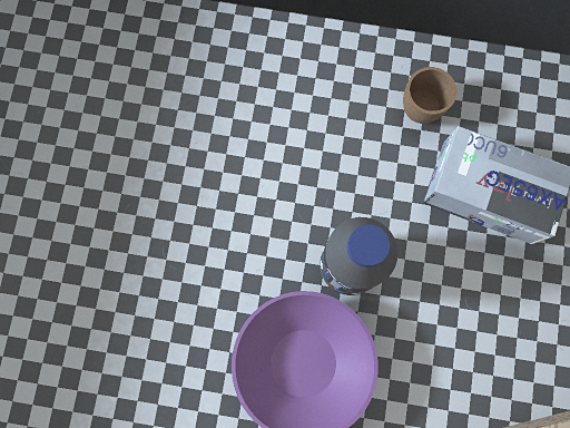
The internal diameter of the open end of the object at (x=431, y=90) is 4.0 centimetres.
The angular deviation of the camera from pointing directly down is 11 degrees.
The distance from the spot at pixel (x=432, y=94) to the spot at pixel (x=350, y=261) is 22.8 centimetres.
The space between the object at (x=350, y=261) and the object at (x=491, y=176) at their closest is 6.3 centimetres.
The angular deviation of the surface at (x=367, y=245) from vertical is 90 degrees.
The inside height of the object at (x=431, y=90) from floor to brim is 3.7 centimetres.
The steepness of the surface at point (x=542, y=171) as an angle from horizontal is 0 degrees.
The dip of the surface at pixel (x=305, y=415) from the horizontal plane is 42 degrees.
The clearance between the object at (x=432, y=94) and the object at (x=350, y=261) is 12.2 centimetres.
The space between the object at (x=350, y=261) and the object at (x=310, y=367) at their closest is 0.9 centimetres.
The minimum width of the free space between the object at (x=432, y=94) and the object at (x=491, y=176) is 1.9 centimetres.
